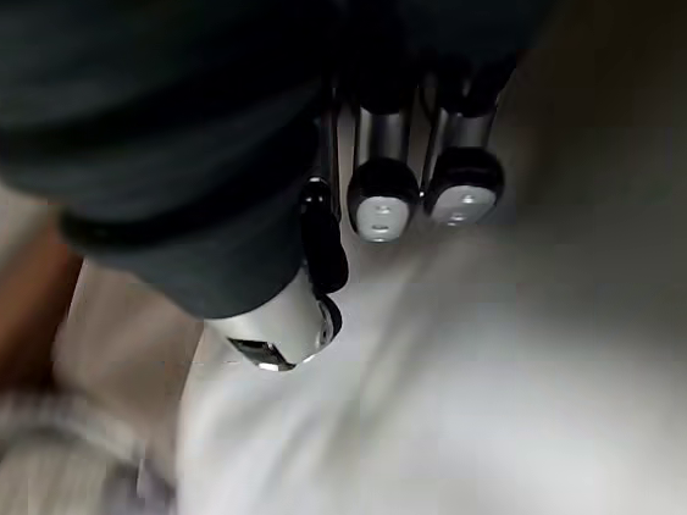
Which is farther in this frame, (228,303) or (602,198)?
(602,198)

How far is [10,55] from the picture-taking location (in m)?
0.041

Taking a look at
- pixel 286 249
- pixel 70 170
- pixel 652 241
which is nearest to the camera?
pixel 70 170

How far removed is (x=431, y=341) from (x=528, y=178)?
77 mm

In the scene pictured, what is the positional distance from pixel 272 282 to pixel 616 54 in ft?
0.531

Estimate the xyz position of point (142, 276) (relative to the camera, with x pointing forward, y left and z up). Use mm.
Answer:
(67, 36, -4)

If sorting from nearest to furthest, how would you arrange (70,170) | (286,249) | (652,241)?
(70,170) < (286,249) < (652,241)

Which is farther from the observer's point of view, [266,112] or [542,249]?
[542,249]

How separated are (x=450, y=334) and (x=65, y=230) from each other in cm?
13.2

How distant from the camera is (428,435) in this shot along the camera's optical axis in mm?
146

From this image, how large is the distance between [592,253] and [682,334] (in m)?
0.039

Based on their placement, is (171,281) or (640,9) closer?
(171,281)

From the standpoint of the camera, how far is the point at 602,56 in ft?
0.482

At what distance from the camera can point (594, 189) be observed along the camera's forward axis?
14.0cm

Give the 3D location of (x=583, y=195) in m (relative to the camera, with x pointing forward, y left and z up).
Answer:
(0.141, -0.092, 0.024)

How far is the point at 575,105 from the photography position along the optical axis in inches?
5.83

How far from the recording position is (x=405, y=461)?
14.7 centimetres

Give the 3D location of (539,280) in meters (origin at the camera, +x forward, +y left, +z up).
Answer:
(0.142, -0.077, -0.009)

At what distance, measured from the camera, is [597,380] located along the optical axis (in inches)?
5.09

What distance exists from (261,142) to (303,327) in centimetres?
6.0

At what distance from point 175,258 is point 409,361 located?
0.116 metres

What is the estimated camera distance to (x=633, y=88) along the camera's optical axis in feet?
0.461

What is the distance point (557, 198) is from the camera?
14.5 cm
